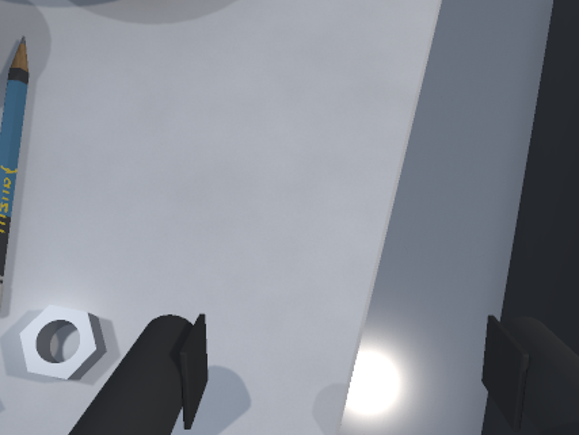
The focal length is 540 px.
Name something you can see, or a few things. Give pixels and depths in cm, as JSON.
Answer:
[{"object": "nut", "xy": [46, 331], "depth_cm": 20.9}, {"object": "pencil", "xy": [3, 187], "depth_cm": 22.7}]

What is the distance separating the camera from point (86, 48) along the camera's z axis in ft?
0.850

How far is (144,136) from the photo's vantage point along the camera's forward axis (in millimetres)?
246

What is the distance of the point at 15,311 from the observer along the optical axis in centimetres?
21.9

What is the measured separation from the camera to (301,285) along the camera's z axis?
226 millimetres

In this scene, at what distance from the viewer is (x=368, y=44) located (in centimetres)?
26.5

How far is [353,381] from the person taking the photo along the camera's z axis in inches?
31.91

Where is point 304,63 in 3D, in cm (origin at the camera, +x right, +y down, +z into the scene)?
(0.7, -7.4, 26.1)

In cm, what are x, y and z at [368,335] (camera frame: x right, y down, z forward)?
(12.4, 18.6, 83.4)

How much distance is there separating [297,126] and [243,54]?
45 mm

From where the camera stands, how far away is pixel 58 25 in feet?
0.862

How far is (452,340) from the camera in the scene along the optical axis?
835 mm
